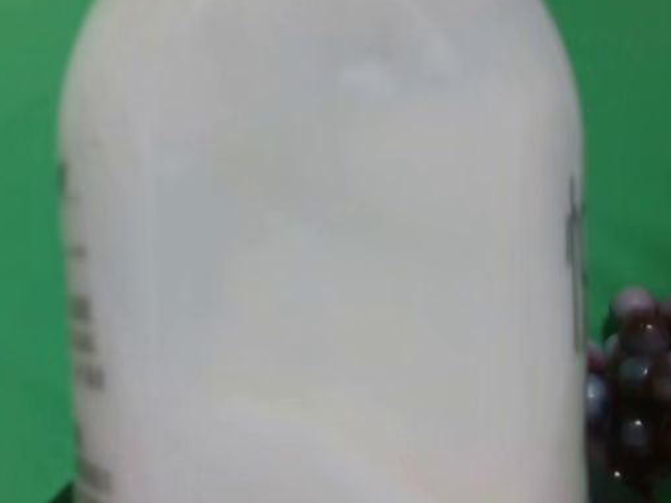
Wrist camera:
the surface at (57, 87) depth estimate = 13.5 inches.
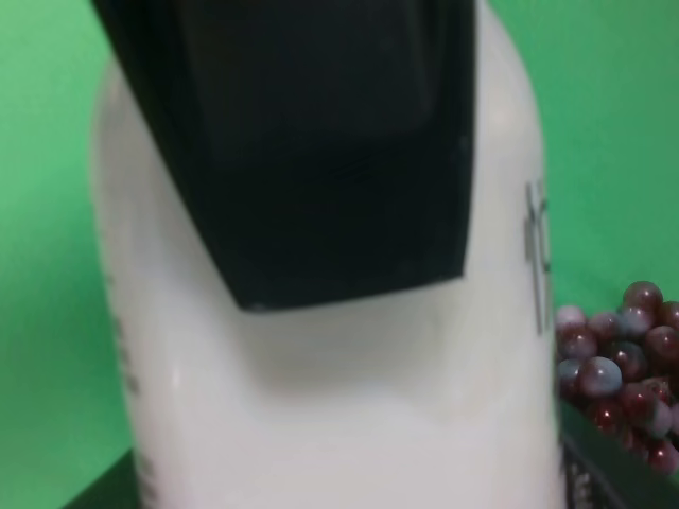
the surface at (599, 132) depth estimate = 15.3 inches.
